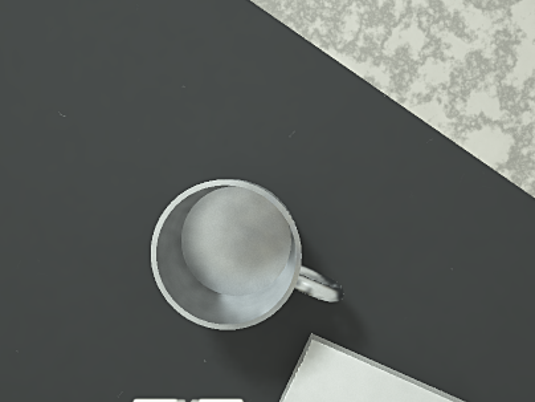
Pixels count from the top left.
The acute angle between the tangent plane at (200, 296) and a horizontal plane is 88 deg.
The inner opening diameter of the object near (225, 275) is 83 millimetres.
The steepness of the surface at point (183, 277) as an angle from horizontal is 87 deg.
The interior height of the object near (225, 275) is 76 millimetres.
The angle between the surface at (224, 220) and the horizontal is 0 deg.
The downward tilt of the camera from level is 87 deg.
